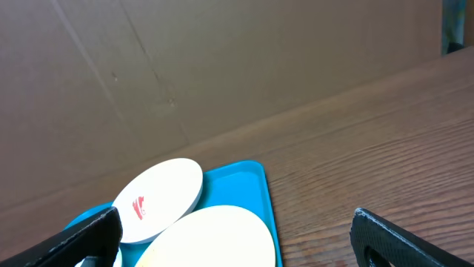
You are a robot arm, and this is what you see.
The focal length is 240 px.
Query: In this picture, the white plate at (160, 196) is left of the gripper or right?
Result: left
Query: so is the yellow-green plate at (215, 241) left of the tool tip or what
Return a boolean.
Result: true
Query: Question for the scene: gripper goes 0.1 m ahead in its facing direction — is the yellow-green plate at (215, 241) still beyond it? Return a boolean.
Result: true
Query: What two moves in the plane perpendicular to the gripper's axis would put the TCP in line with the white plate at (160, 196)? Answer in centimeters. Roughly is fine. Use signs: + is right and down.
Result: -15, 23
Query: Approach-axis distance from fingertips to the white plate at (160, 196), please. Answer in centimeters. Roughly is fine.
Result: 30
